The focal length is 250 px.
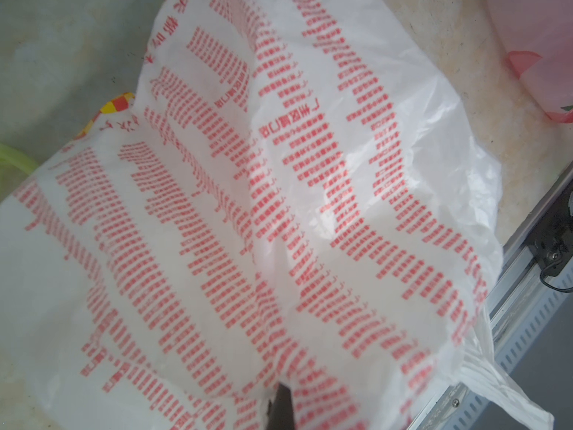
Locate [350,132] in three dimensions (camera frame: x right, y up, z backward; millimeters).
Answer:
(24, 28, -93)

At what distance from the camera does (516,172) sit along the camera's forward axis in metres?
0.310

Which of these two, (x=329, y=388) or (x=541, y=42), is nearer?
(x=329, y=388)

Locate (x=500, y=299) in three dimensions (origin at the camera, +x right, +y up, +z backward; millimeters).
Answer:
(278, -103, -313)

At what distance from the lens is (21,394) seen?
192 mm

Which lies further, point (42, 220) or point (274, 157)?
point (42, 220)

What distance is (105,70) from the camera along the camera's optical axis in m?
0.199

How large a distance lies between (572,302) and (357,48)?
19.44 inches

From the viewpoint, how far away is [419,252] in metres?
0.092

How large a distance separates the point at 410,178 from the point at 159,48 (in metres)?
0.146

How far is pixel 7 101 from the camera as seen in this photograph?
185 millimetres

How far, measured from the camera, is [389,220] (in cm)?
9.8

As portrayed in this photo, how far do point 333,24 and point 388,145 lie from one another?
0.157 feet

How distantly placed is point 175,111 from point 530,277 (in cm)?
44.8

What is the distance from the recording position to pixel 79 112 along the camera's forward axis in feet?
0.642

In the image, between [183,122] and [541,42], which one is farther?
[541,42]

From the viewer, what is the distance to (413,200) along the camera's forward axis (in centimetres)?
10.1

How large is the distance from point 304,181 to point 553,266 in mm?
426

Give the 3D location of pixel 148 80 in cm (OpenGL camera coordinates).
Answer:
(-8.0, 7.3, -15.0)

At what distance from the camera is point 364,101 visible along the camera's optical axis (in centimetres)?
9.5

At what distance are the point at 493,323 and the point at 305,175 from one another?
374 mm

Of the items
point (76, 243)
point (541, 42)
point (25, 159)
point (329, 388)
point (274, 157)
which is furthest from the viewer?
point (541, 42)

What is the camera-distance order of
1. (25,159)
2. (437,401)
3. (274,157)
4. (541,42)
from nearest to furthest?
1. (274,157)
2. (25,159)
3. (541,42)
4. (437,401)
